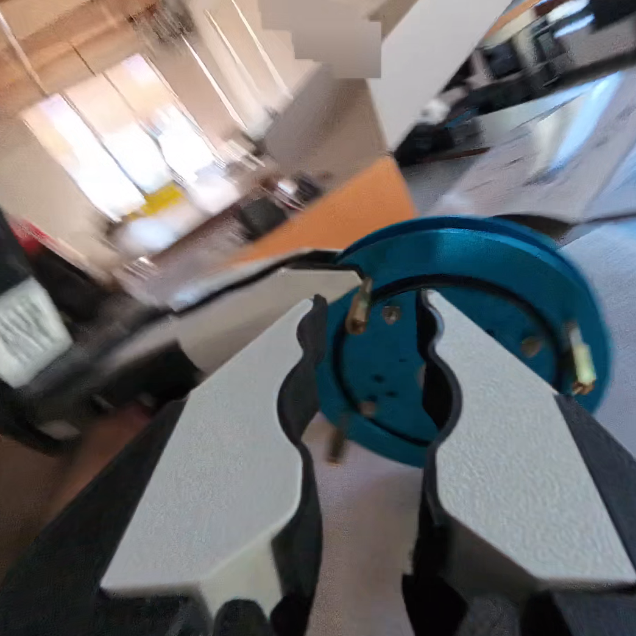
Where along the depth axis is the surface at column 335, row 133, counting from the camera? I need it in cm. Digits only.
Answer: 77.9
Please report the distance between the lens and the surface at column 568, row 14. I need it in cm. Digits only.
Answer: 353.7
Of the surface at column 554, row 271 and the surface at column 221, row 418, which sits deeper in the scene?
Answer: surface at column 554, row 271
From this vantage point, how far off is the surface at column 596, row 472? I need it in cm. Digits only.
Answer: 7.2
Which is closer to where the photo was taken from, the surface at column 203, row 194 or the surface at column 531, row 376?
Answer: surface at column 531, row 376
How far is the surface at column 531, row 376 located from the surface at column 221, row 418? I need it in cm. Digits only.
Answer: 6.1
